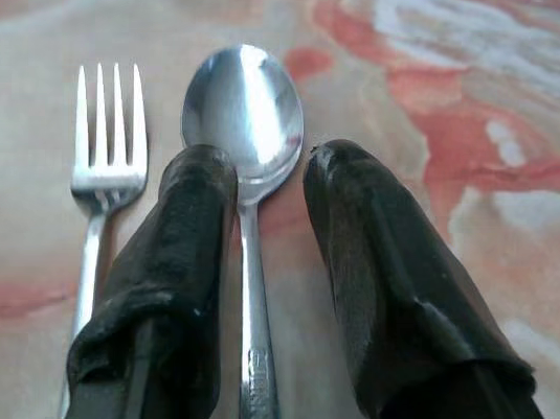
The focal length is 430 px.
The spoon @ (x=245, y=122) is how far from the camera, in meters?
0.145 m
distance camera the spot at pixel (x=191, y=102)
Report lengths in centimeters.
14.6 cm
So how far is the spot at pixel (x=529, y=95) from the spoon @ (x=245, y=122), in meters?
0.134 m
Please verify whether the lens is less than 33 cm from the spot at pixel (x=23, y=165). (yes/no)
yes
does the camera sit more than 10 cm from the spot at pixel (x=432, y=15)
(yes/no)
yes
